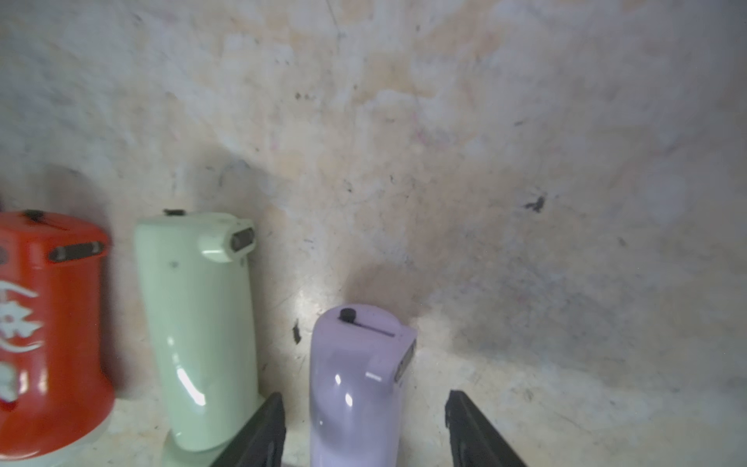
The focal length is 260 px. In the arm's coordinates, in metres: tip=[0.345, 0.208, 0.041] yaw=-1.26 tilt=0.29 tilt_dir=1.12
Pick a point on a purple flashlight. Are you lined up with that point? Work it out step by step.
Purple flashlight: at (355, 383)
Spot straight below the gripper: (370, 398)
Offset right in the image ≈ -0.003 m
Offset up in the image ≈ 0.013 m
Image right, in the arm's axes = (cos(yaw), sin(yaw)) = (cos(-1.26), sin(-1.26)) = (0.306, -0.952)
Image up, in the arm's axes = (-sin(yaw), cos(yaw)) = (0.952, 0.306)
Move = offset right × image right + offset up × image up = -0.003 × (0.306, -0.952) + 0.013 × (0.952, 0.306) = (0.011, 0.007) m
New position = tip + move = (0.345, 0.208) + (0.011, 0.007) = (0.356, 0.215) m
Distance to move = √(0.011² + 0.007²) = 0.013 m
Lined up (within 0.02 m)? 0.013 < 0.02, so yes
